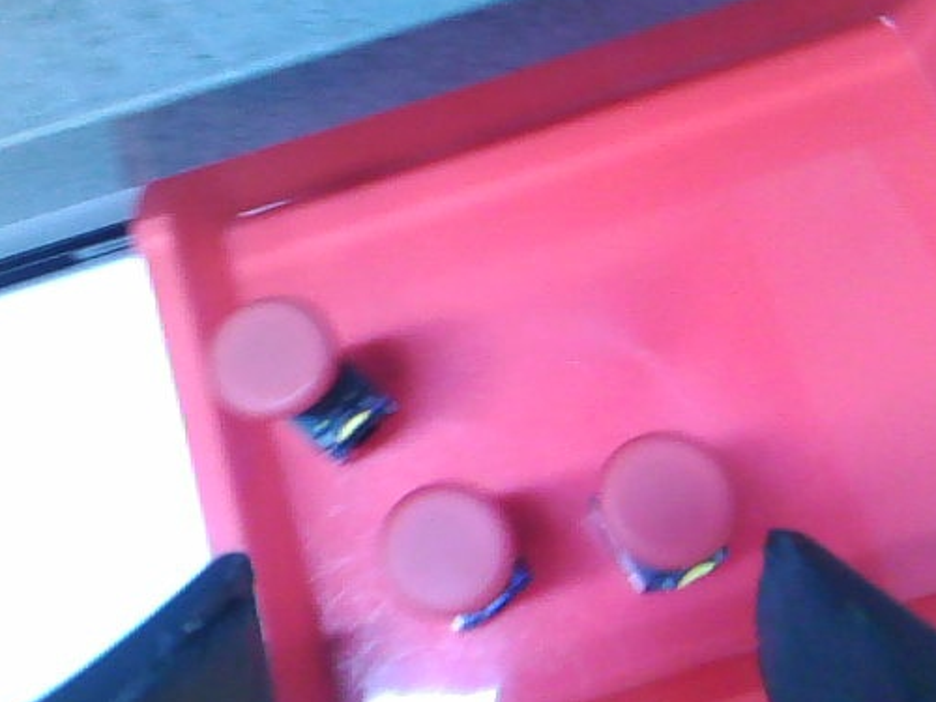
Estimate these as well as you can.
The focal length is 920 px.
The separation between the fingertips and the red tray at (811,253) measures 26.6 centimeters.
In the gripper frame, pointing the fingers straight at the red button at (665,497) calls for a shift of 4.1 centimeters to the right and 5.2 centimeters down.
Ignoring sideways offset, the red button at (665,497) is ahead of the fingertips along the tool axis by 12.5 centimeters.
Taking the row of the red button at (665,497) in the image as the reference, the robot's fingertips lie below it.
